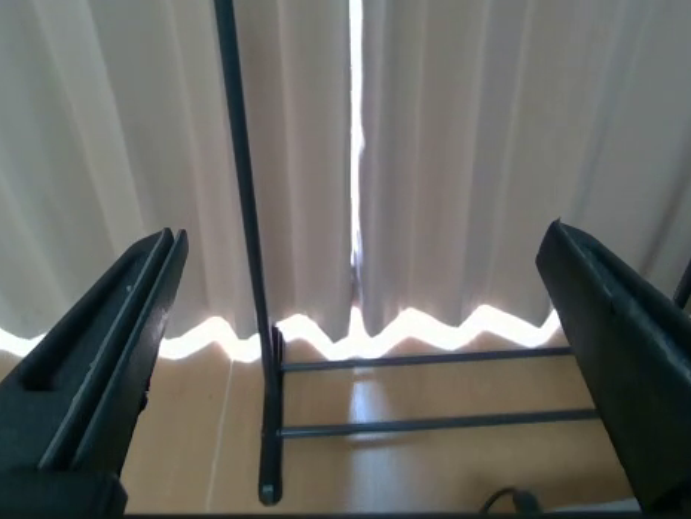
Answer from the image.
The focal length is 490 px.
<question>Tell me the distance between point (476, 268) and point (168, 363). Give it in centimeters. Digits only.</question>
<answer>71.5</answer>
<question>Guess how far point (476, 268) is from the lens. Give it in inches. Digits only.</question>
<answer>41.8</answer>
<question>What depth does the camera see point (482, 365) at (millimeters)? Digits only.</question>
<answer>1067</answer>
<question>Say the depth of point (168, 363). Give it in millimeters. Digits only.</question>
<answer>1084</answer>
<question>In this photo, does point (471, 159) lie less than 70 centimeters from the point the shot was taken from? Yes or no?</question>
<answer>No.</answer>
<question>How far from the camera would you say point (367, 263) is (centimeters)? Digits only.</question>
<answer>100.2</answer>
